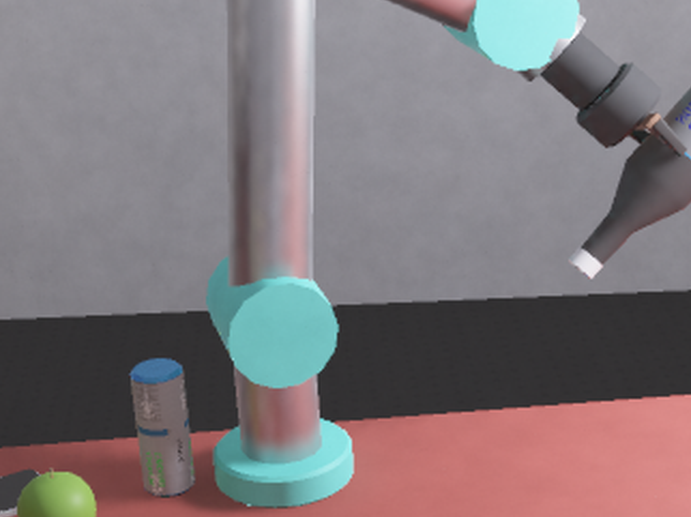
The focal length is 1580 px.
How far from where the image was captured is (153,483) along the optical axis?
5.234 ft

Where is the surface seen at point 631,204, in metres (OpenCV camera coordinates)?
(0.286, -0.054, 1.605)

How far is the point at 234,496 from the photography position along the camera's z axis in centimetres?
158.0

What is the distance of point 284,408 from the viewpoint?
156.0 cm

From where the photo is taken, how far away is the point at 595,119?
62.67 inches

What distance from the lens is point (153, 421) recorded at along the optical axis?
1.567 m

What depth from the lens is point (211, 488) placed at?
1615mm

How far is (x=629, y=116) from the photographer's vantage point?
5.187 feet

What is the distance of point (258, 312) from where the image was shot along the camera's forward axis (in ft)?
4.918

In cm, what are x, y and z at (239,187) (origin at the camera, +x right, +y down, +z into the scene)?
(-10.1, -6.7, 149.2)

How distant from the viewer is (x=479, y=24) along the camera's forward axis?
5.062 feet
